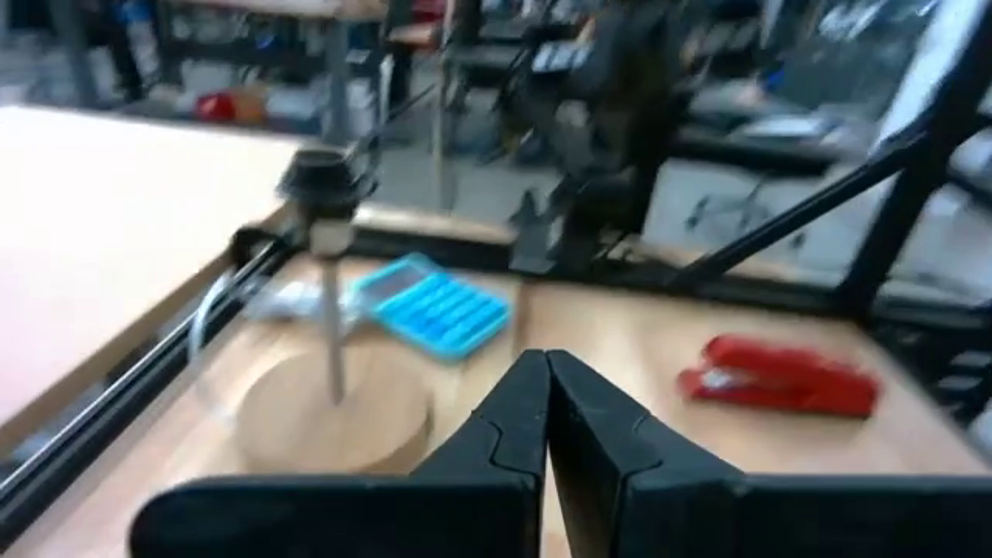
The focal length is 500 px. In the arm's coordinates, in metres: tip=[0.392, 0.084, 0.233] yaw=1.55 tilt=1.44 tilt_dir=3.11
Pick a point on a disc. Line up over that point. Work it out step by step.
Disc: pixel (335, 411)
Spot straight below the gripper: below the image
Gap right in the image ~ -0.116 m
Gap up in the image ~ 0.199 m
Image right, in the arm's axes = (cos(yaw), sin(yaw)) = (cos(1.55), sin(1.55)) = (0.021, 1.000)
Image up, in the arm's axes = (-sin(yaw), cos(yaw)) = (-1.000, 0.021)
Move = gap right * image right + gap up * image up = -0.116 * (0.021, 1.000) + 0.199 * (-1.000, 0.021) = (-0.201, -0.112) m
Target = tip + move = (0.392, 0.084) + (-0.201, -0.112) = (0.191, -0.028) m
Length of the move = sqrt((-0.201)**2 + (-0.112)**2) = 0.230 m
Lined up already (within 0.02 m)? 0.230 >= 0.02, so no
